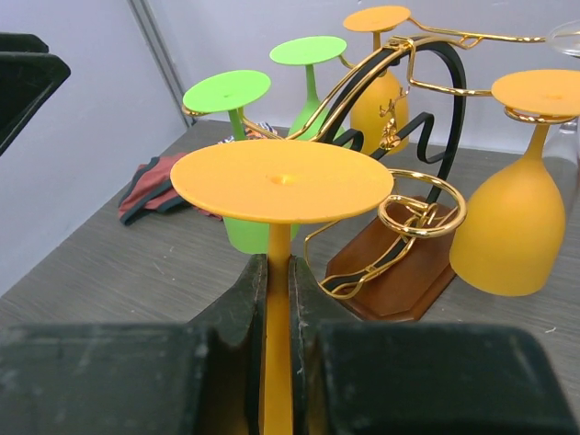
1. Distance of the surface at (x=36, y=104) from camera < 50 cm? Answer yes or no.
yes
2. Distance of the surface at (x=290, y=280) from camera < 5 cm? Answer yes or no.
no
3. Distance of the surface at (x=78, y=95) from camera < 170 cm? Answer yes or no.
yes
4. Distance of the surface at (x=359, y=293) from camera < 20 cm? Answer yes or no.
no
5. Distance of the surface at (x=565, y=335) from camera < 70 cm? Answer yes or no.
yes
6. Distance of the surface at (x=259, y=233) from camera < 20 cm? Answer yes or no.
no
